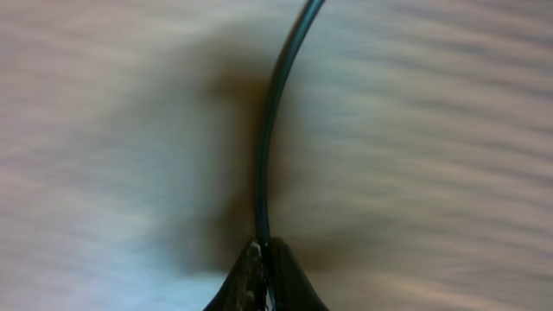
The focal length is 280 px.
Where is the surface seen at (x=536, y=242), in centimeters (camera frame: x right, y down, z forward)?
(10.1, 3.4, 10.8)

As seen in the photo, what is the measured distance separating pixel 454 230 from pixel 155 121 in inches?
4.42

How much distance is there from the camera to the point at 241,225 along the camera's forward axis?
0.095 metres

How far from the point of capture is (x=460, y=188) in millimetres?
101

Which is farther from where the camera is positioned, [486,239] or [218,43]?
[486,239]

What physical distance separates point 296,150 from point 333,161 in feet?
0.044

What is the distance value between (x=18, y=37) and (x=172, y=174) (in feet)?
0.191

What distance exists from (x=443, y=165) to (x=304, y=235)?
0.181 ft

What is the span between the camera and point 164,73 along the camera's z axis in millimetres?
86

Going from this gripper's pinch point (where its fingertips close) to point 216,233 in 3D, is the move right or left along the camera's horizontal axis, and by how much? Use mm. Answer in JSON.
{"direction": "left", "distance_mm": 19}

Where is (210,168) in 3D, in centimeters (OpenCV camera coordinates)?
(-2.1, 0.4, 9.1)

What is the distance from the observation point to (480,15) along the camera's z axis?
9.1cm

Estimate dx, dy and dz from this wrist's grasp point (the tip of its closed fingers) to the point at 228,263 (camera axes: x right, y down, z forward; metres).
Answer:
(-0.016, 0.003, 0.003)

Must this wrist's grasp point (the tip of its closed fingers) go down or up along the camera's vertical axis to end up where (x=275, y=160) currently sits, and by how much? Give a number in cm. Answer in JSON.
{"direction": "up", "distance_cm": 3.3}

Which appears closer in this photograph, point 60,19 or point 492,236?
point 60,19

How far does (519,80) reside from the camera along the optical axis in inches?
3.77

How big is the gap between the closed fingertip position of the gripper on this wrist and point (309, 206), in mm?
21

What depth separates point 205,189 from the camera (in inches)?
3.65

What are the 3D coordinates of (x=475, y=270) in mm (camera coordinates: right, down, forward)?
(78, 45, 108)

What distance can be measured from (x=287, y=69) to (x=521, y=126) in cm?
8.6

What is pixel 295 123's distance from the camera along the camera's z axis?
9.2 centimetres

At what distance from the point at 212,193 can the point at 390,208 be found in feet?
0.206

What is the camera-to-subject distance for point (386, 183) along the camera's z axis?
9.8 cm

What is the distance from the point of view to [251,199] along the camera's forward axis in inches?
3.70
